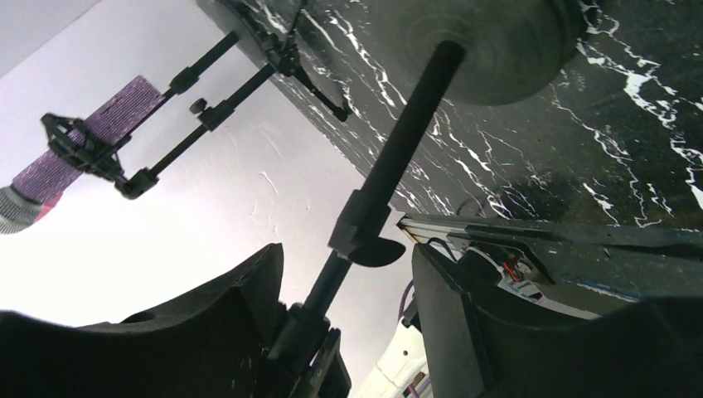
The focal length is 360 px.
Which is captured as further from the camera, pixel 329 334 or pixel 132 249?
pixel 132 249

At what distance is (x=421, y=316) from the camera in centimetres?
12.9

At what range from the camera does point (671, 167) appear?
196 millimetres

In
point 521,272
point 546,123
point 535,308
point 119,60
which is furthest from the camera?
point 119,60

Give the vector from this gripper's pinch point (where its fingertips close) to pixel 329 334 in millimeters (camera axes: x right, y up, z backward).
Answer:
(-9, -42, -16)

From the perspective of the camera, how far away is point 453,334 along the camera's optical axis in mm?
89

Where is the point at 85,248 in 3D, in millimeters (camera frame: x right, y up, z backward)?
(-516, -88, -689)

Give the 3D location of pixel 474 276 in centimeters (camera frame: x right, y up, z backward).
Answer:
(3.5, -2.1, -10.2)

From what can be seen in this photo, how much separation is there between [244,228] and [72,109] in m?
0.396

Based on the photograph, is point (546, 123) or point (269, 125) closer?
point (546, 123)

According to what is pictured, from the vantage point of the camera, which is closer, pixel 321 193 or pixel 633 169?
pixel 633 169

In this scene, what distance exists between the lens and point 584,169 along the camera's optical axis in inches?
9.73

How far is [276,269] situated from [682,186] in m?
0.226

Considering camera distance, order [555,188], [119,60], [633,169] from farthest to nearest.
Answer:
1. [119,60]
2. [555,188]
3. [633,169]

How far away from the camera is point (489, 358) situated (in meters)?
0.066

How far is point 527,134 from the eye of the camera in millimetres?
265

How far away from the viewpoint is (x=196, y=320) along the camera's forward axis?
0.069 m

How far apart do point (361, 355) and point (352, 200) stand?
71.6 cm

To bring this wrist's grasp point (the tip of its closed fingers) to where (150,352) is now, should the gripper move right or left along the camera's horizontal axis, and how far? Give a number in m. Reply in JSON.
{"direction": "left", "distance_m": 0.027}

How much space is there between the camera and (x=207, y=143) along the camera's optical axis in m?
0.734

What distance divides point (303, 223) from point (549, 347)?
74.0cm

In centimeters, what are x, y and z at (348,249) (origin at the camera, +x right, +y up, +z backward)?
(-0.2, -2.1, -16.5)

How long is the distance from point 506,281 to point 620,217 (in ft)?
0.861

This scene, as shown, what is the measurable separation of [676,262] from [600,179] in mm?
82

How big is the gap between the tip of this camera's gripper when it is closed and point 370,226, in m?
0.023

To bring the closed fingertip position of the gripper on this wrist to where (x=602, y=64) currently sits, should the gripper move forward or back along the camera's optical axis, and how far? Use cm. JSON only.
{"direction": "forward", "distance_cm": 3.0}

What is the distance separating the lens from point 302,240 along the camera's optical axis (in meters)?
0.774
